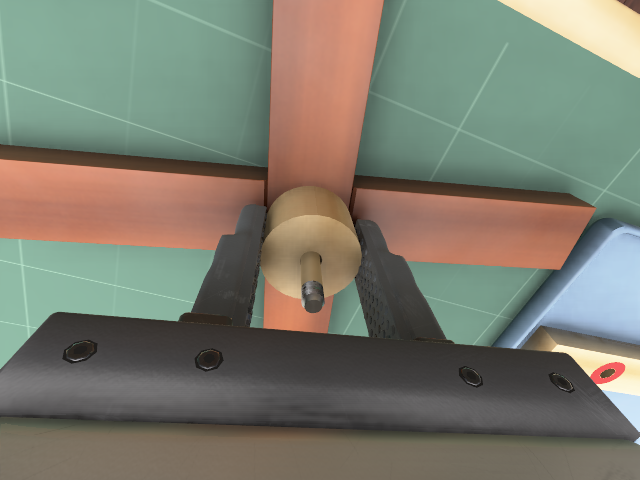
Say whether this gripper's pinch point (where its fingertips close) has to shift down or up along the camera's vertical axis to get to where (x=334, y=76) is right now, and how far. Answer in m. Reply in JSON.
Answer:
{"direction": "up", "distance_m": 0.061}

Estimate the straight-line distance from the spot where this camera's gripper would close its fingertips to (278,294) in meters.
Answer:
0.050

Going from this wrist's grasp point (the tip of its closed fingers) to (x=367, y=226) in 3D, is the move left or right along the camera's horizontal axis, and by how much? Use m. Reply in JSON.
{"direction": "right", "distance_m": 0.026}

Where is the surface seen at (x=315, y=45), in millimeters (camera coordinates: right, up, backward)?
(-2, 74, -122)

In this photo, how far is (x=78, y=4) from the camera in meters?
0.127

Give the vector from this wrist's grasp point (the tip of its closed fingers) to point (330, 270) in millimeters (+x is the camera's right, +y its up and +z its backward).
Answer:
(10, -17, 17)

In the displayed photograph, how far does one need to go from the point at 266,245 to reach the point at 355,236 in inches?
1.40

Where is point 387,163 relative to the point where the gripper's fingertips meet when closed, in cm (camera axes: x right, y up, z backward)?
(4.0, 3.6, -1.6)

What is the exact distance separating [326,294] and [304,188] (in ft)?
0.159

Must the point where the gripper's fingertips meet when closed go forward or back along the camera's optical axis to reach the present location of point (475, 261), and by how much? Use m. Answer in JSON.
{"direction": "forward", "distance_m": 0.027}

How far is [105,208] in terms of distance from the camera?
15.0cm

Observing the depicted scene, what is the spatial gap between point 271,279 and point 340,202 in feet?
0.151

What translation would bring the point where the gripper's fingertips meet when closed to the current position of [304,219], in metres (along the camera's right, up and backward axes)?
(-0.001, 0.003, 0.030)

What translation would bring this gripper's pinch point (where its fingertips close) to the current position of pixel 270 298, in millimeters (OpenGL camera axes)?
(-23, -38, -31)

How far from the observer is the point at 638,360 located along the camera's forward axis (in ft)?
0.761

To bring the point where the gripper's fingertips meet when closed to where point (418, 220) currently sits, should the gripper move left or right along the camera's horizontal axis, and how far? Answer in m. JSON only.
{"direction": "right", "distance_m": 0.056}

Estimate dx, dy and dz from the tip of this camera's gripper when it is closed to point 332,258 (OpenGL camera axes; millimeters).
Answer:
(10, -12, 20)

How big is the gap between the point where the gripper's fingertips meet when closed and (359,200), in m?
0.029

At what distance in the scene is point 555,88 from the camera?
15.5cm

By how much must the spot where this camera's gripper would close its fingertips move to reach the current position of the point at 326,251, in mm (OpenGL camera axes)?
(8, -9, 22)
